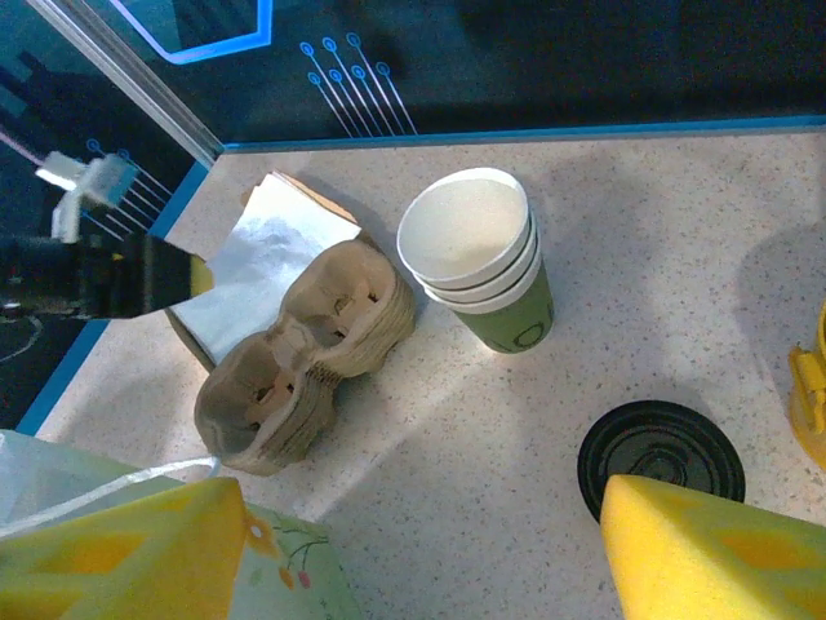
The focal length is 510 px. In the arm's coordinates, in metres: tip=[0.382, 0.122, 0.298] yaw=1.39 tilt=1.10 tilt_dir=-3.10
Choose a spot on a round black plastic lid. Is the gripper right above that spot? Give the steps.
Round black plastic lid: at (658, 439)
Spot straight below the gripper: (609, 608)
Error right in the picture ≈ 0.051 m
Error up in the picture ≈ 0.089 m
Picture right, in the arm's axes = (cos(yaw), sin(yaw)) = (cos(1.39), sin(1.39)) = (0.180, 0.984)
Picture up, in the arm's axes = (-sin(yaw), cos(yaw)) = (-0.984, 0.180)
Move = error right × picture right + error up × picture up = 0.051 × (0.180, 0.984) + 0.089 × (-0.984, 0.180) = (-0.078, 0.066) m
Target = tip + move = (0.382, 0.122) + (-0.078, 0.066) = (0.304, 0.188) m
Length of the move = √((-0.078)² + 0.066²) = 0.102 m
Lined up (within 0.02 m)? 0.102 ≥ 0.02, so no
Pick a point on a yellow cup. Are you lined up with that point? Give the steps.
Yellow cup: at (804, 393)
Spot straight below the gripper: (609, 608)
Error right in the picture ≈ 0.123 m
Error up in the picture ≈ 0.088 m
Picture right, in the arm's axes = (cos(yaw), sin(yaw)) = (cos(1.39), sin(1.39)) = (0.180, 0.984)
Picture up, in the arm's axes = (-sin(yaw), cos(yaw)) = (-0.984, 0.180)
Move = error right × picture right + error up × picture up = 0.123 × (0.180, 0.984) + 0.088 × (-0.984, 0.180) = (-0.064, 0.137) m
Target = tip + move = (0.382, 0.122) + (-0.064, 0.137) = (0.318, 0.259) m
Length of the move = √((-0.064)² + 0.137²) = 0.151 m
Lined up (within 0.02 m)? 0.151 ≥ 0.02, so no
